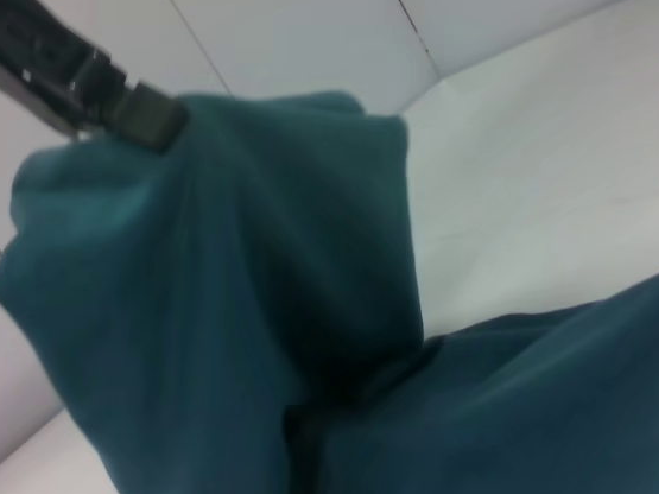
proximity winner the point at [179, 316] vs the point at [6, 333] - the point at [179, 316]
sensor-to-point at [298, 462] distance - 383 mm
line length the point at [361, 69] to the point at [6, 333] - 673 mm
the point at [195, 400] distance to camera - 336 mm
